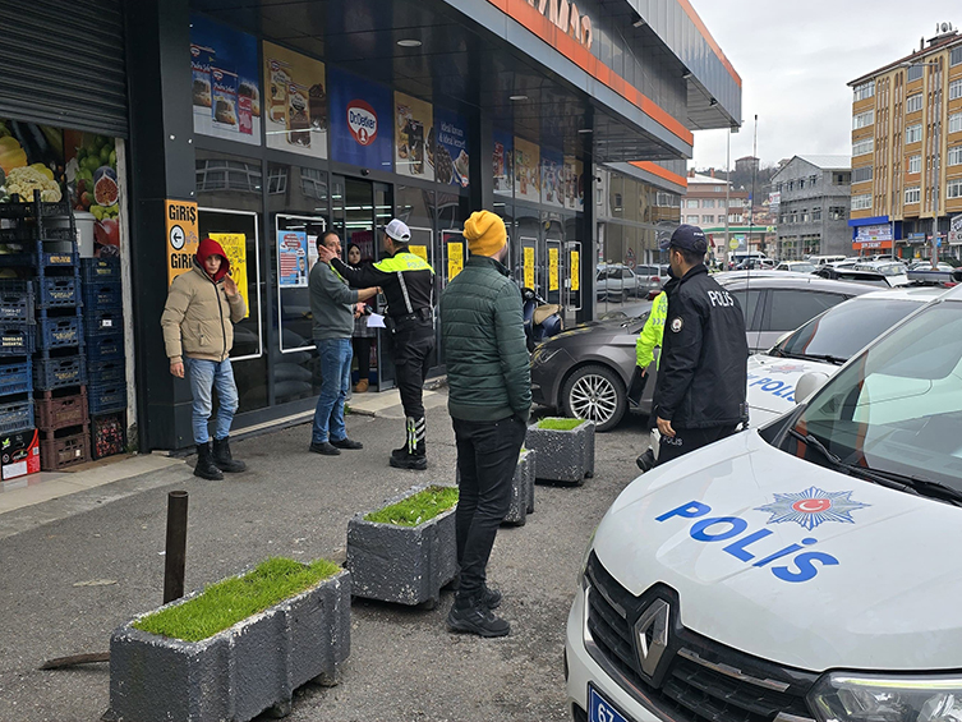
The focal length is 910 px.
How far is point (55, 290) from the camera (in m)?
7.520
